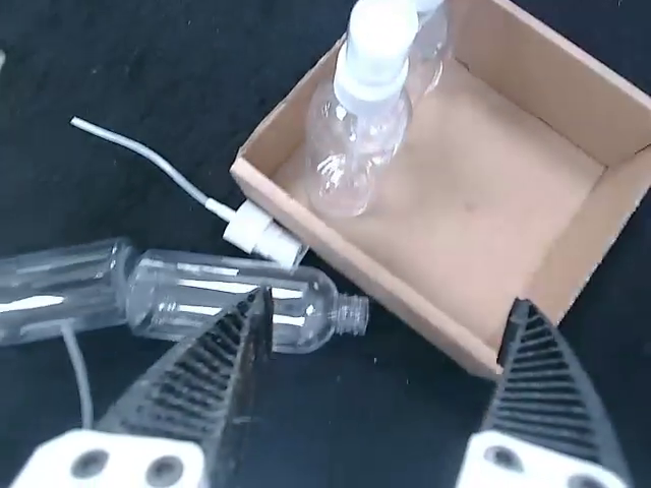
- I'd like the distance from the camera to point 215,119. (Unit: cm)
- Its depth is about 26.9 cm.
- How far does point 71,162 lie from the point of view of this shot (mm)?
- The camera is 264 mm from point 71,162.
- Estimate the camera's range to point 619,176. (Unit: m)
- Roughly 0.240 m.
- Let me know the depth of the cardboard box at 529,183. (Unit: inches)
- About 10.1 in.
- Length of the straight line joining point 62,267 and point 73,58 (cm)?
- Roughly 13.6 cm in a straight line.
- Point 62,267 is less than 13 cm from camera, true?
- No.
